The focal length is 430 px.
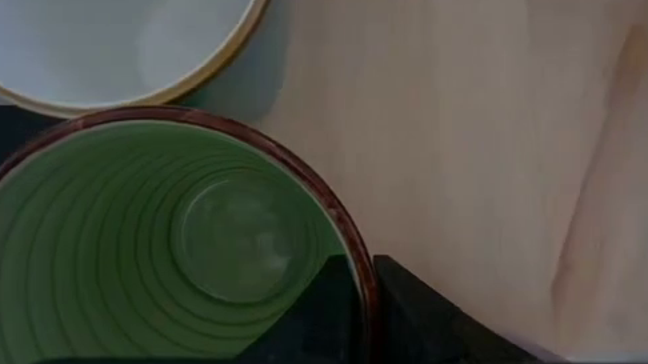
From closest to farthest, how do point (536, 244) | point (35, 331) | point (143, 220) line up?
point (35, 331)
point (143, 220)
point (536, 244)

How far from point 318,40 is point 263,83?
3.4cm

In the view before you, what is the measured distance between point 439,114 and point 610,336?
290 mm

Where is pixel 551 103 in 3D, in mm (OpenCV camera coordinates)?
(190, -66, 362)

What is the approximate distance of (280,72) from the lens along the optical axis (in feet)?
0.709

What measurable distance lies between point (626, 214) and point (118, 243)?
0.391 meters

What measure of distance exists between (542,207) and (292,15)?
15.7cm

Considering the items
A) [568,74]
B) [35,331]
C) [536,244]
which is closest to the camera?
[35,331]

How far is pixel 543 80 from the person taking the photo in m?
0.363

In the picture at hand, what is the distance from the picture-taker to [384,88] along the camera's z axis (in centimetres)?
21.6

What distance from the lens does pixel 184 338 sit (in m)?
0.151

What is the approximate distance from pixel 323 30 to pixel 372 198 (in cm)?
8.6

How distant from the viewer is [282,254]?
173 millimetres

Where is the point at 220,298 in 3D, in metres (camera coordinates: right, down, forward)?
(-0.042, 0.048, 0.175)

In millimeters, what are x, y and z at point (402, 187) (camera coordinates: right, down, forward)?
(39, 3, 215)

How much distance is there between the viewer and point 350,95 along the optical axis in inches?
8.50

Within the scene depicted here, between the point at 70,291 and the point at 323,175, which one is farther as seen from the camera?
the point at 323,175

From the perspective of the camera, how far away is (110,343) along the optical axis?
134 millimetres

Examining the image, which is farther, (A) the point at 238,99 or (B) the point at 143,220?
(A) the point at 238,99

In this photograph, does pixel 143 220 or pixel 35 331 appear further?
pixel 143 220

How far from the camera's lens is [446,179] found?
0.706 ft

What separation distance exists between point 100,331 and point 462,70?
192mm

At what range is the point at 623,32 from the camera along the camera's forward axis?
0.362 m
